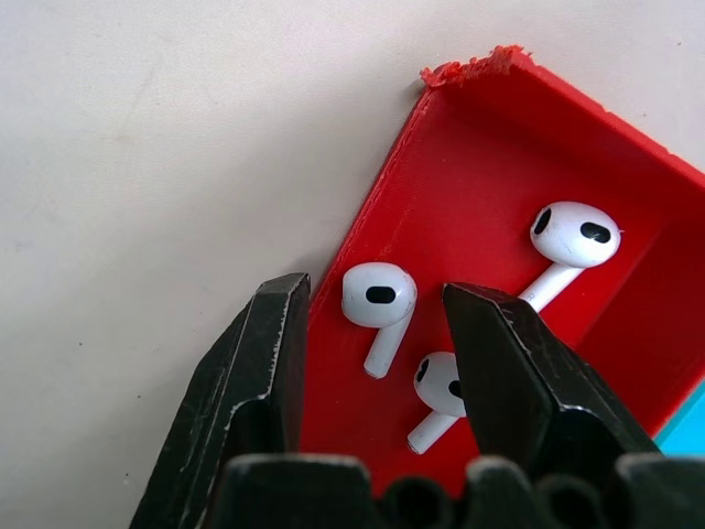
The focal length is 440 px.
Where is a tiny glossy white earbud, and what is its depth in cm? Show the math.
Location: (378, 289)
Opposite edges: (350, 320), (409, 320)
Span in pixels = 409 - 350 = 59 px
Real span ~ 1.4 cm
Depth = focal length * real span / span in pixels = 440 * 1.4 / 59 = 10.4 cm
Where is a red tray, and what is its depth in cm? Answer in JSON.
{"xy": [500, 140], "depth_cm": 10.1}
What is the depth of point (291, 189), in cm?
10.4
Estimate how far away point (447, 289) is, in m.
0.11
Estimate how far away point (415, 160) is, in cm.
10.2
